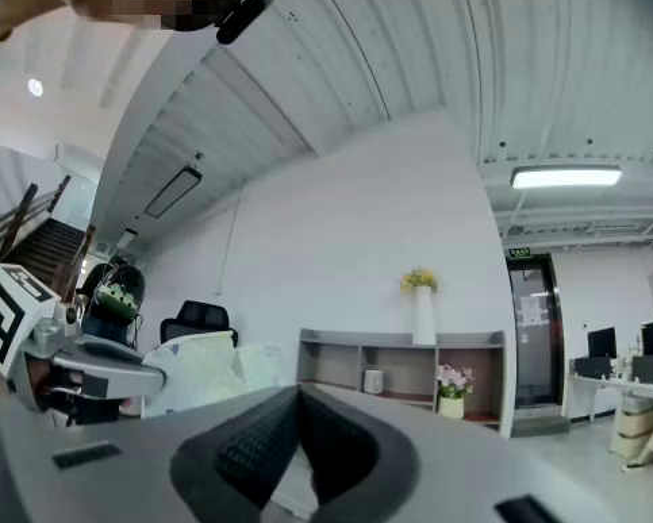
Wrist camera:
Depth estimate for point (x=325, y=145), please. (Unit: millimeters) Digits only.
1571
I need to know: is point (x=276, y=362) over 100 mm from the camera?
yes
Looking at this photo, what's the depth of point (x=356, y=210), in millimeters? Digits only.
1257
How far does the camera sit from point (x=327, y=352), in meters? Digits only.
0.986
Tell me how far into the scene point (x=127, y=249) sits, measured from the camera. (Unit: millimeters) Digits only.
3314
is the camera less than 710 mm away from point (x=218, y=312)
no
